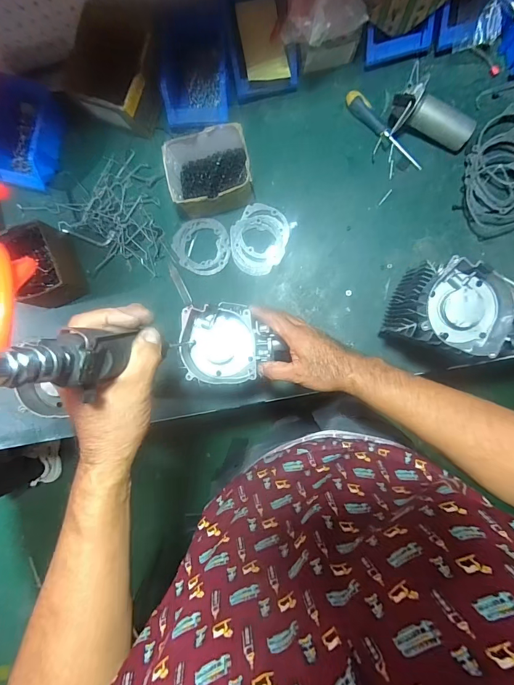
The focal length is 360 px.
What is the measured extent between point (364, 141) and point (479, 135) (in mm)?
192

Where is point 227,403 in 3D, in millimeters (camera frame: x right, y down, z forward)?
(-61, 125, 729)

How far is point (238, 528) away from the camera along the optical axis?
1.009 ft

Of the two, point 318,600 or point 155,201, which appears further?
point 155,201

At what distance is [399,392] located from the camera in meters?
0.403

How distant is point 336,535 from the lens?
257 millimetres

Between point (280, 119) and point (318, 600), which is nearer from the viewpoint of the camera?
point (318, 600)

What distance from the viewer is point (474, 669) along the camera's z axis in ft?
0.469

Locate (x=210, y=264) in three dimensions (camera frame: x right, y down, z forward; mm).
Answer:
(-93, -156, 714)

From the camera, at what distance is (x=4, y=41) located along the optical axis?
0.650m

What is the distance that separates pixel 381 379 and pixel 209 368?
253mm

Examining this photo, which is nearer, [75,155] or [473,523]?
[473,523]

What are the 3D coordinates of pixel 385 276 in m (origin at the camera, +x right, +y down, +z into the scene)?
(0.243, -0.124, 0.676)

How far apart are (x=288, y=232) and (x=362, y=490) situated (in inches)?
20.14

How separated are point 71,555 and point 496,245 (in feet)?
2.543

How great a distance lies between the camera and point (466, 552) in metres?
0.197

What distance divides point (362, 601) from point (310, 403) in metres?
1.143

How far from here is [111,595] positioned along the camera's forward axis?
29.7cm

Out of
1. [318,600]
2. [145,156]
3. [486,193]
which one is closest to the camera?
[318,600]

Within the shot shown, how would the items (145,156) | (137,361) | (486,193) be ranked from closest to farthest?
(137,361) < (486,193) < (145,156)

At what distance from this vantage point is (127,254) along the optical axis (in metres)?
0.723

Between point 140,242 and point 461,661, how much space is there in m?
0.738

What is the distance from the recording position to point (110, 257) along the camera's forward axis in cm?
72.7
